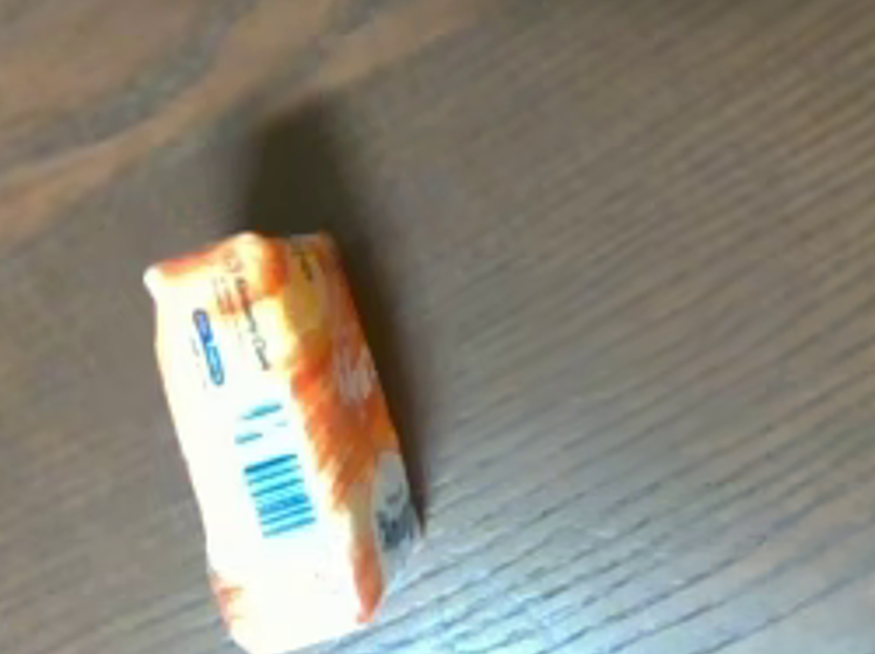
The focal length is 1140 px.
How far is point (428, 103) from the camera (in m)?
0.258
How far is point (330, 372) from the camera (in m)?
0.217
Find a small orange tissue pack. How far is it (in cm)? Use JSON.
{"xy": [288, 442], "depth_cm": 20.5}
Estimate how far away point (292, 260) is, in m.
0.214
